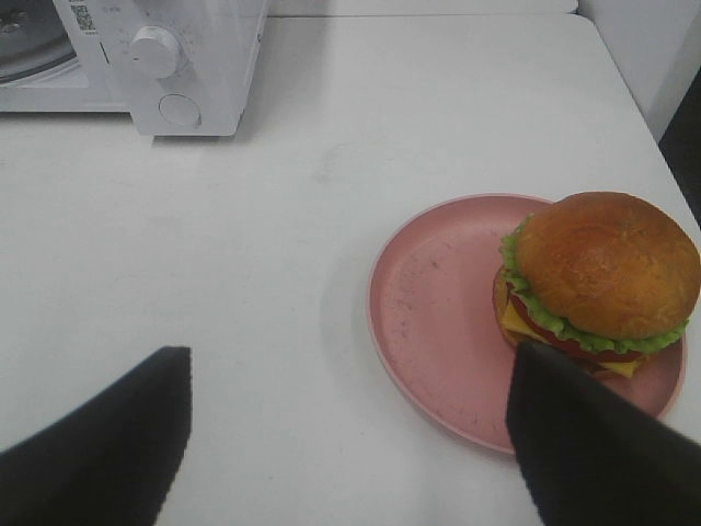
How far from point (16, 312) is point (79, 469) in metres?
0.409

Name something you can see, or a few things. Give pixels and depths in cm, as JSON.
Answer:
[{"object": "burger", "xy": [601, 283], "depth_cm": 29.8}, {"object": "pink dish", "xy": [438, 318], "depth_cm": 39.9}, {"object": "table", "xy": [275, 275], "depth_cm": 43.4}]

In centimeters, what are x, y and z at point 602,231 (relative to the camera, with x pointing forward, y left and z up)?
(30.6, -14.0, 0.6)

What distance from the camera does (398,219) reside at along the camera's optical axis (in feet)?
1.535

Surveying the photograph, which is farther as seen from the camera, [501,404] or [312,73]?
[312,73]

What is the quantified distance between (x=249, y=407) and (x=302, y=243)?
142 mm

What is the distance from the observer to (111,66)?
462 mm

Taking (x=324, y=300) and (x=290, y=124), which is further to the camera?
(x=290, y=124)

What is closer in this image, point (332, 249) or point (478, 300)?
point (478, 300)

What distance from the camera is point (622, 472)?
77 millimetres

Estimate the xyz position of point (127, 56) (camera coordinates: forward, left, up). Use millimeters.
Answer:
(454, 183, 153)

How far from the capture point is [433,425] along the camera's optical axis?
356mm

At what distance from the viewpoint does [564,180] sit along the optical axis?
495 mm

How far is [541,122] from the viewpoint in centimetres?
54.6

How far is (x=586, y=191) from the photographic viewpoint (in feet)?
1.590

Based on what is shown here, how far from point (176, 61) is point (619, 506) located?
1.457 ft

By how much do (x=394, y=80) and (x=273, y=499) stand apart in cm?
43.3

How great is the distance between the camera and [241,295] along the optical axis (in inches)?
16.65
